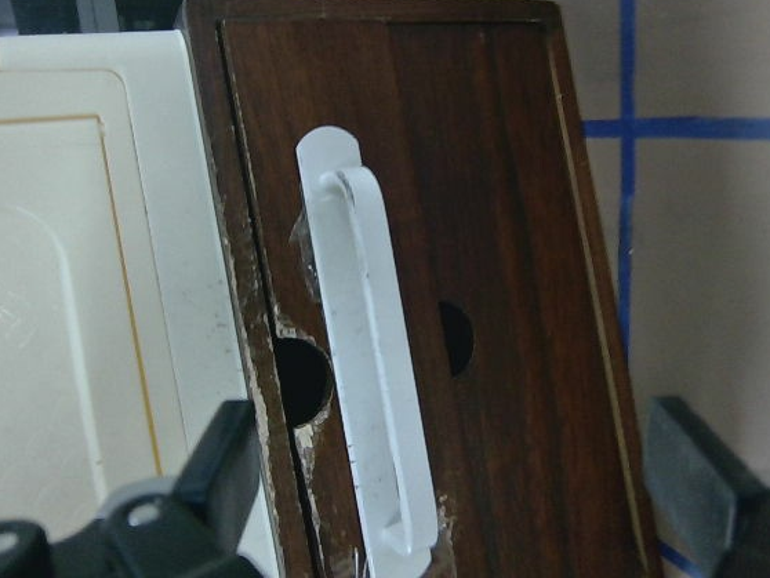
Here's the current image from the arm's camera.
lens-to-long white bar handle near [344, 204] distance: 279 millimeters
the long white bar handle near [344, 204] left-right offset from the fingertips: left by 40 millimeters
